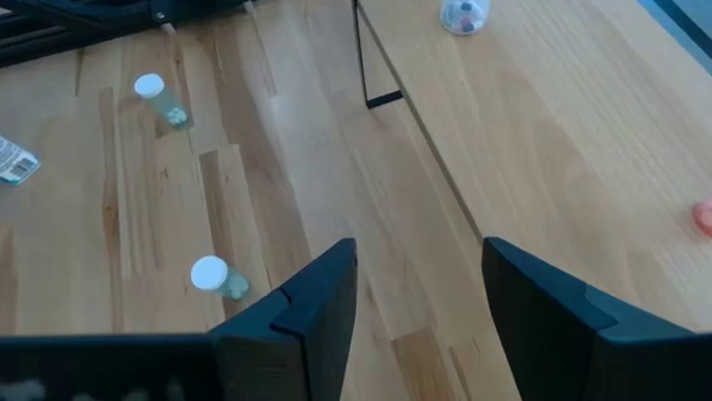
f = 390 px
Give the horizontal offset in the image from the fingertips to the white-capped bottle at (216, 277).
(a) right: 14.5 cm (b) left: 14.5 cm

b

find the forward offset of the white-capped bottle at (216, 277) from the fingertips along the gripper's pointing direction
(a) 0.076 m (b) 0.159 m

b

